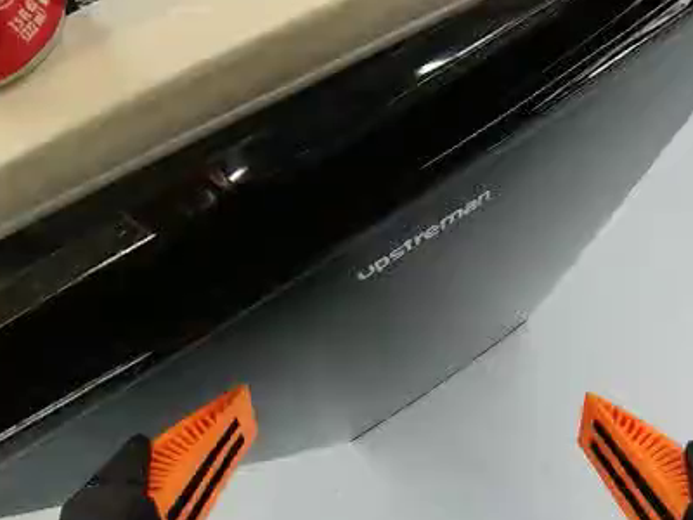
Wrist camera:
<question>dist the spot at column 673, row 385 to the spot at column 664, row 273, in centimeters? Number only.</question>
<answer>25.0</answer>
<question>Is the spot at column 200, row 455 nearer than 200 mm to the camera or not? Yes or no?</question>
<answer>yes</answer>
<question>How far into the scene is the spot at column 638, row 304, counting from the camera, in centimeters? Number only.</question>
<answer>80.6</answer>
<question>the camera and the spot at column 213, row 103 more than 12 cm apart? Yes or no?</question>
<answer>yes</answer>
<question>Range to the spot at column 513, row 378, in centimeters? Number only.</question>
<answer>81.2</answer>
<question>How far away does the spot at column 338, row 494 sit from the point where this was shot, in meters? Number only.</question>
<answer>0.808</answer>
